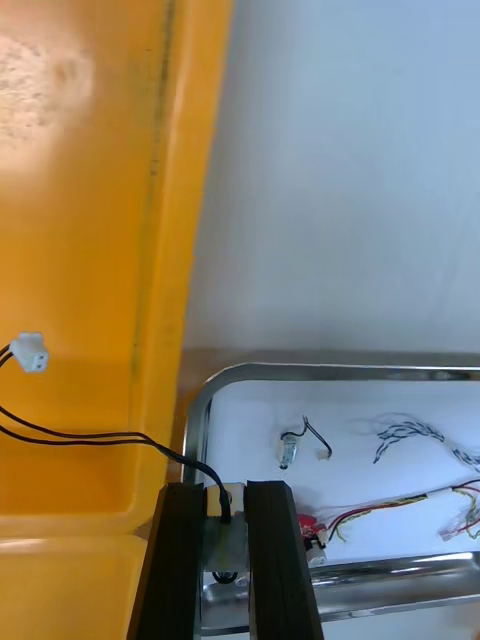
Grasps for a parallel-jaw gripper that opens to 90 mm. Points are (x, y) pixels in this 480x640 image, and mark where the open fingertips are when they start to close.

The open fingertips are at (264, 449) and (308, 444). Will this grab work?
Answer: Yes

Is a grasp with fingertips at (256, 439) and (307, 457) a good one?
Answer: Yes

